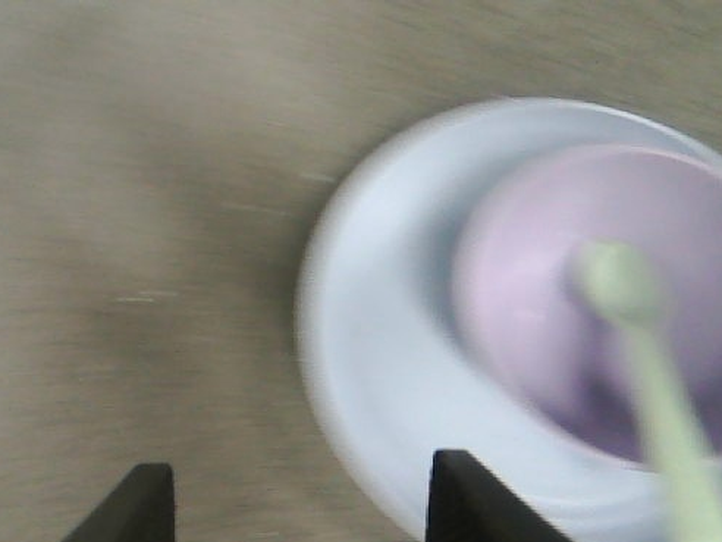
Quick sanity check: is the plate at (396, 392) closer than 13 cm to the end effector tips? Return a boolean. False
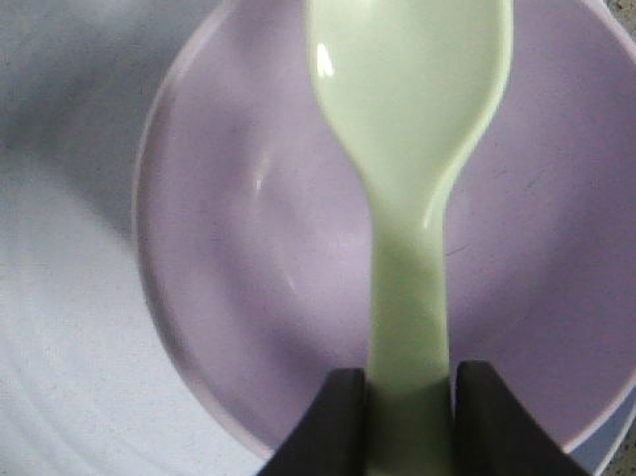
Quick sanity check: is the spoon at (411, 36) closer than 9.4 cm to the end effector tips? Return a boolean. True
